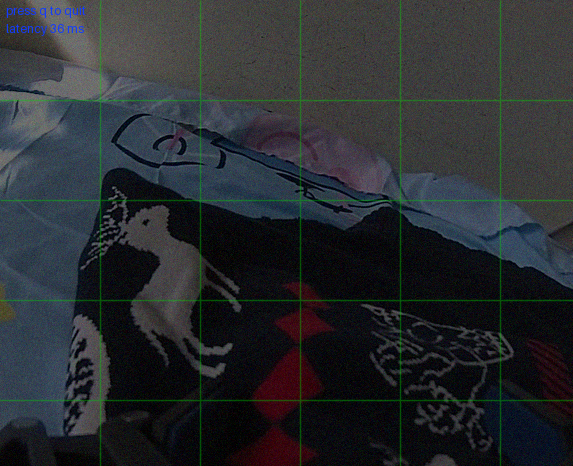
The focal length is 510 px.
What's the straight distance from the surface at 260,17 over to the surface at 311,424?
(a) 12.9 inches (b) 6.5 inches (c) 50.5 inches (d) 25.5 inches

a

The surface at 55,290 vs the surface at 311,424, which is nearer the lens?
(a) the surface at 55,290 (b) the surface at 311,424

b

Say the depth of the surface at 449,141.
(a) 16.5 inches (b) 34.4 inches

a

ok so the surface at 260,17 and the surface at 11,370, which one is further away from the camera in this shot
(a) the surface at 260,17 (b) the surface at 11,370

a

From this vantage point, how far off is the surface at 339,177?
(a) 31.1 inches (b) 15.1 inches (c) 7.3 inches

b

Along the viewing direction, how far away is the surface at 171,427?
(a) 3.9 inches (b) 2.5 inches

a

